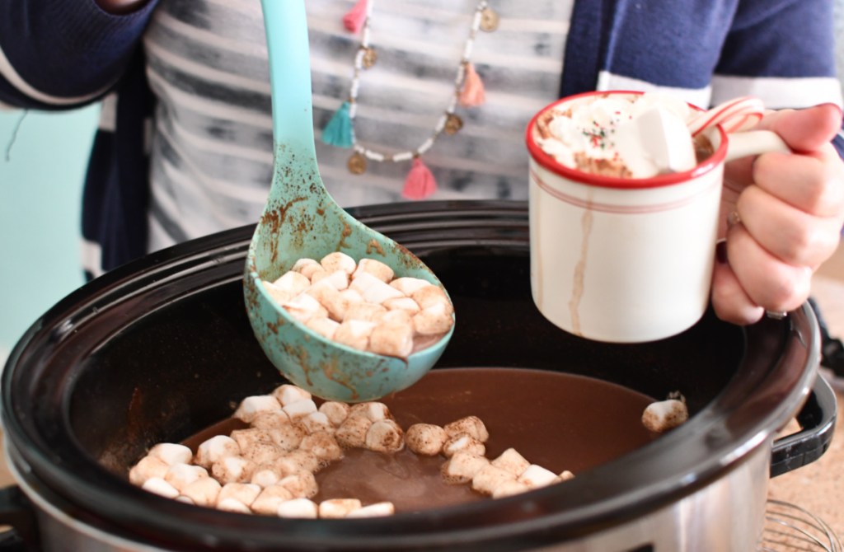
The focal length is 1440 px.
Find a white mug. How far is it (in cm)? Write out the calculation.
Pixel: (627, 240)
Edges: (533, 299), (784, 144)
Size in pixels = √((784 − 533)² + (299 − 144)²) = 295 px
Actual size ≈ 11.7 cm
Depth = focal length × actual size ÷ size in pixels = 1440 × 11.7 ÷ 295 = 57.1 cm
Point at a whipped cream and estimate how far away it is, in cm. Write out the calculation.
Pixel: (620, 134)
Edges: (536, 133), (691, 138)
Size in pixels = √((691 − 536)² + (138 − 133)²) = 155 px
Actual size ≈ 6.0 cm
Depth = focal length × actual size ÷ size in pixels = 1440 × 6.0 ÷ 155 = 55.7 cm
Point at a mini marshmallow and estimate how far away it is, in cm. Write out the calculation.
Pixel: (462, 468)
Edges: (443, 475), (487, 459)
Size in pixels = √((487 − 443)² + (475 − 459)²) = 47 px
Actual size ≈ 2.2 cm
Depth = focal length × actual size ÷ size in pixels = 1440 × 2.2 ÷ 47 = 67.4 cm
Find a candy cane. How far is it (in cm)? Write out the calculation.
Pixel: (729, 115)
Edges: (689, 126), (764, 107)
Size in pixels = √((764 − 689)² + (126 − 107)²) = 77 px
Actual size ≈ 3.1 cm
Depth = focal length × actual size ÷ size in pixels = 1440 × 3.1 ÷ 77 = 58.0 cm
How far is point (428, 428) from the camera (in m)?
0.675
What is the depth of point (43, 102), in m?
0.863
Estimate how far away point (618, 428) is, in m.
0.686
